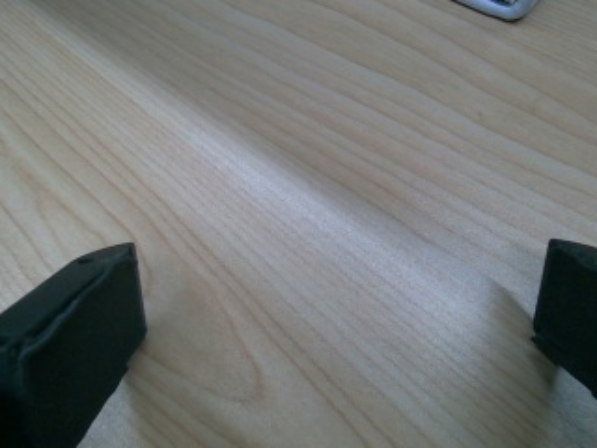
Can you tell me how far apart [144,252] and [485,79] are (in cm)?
12.0

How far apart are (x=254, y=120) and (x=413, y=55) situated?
61mm

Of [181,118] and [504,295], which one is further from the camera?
[181,118]

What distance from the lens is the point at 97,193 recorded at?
11.5 cm

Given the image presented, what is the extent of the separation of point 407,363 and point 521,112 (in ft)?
0.289

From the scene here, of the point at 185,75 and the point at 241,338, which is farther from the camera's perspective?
the point at 185,75

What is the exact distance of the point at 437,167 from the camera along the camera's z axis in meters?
0.118

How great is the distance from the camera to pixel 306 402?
90 millimetres

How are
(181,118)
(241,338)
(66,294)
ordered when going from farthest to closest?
(181,118) > (241,338) > (66,294)

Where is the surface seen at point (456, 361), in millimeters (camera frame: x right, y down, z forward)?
(37, 32, 93)

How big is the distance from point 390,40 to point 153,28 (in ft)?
0.280

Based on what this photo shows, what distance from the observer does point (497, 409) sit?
88mm

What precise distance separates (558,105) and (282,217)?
97 millimetres

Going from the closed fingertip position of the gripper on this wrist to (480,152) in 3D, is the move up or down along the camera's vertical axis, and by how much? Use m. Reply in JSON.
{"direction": "up", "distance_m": 0.028}

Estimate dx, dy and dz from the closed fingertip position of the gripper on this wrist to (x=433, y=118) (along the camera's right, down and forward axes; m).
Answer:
(0.032, -0.040, 0.014)

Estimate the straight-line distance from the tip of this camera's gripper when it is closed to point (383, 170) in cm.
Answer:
2.7

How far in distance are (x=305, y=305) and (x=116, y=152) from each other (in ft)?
0.239

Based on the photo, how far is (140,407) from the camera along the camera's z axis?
90mm

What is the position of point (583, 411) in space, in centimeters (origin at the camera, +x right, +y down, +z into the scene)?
(6.3, 4.1, 8.8)

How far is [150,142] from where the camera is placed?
123 millimetres

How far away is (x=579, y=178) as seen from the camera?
0.380 ft

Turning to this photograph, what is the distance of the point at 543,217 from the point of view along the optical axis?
0.361 ft

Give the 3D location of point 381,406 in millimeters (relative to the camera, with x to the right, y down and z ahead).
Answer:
(18, 40, 89)

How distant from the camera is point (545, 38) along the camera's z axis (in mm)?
143

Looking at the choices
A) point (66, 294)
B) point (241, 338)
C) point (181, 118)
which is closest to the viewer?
point (66, 294)

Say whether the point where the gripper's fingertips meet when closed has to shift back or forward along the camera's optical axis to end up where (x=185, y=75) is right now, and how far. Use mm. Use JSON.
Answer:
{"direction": "forward", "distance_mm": 24}

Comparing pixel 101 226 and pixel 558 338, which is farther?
pixel 101 226
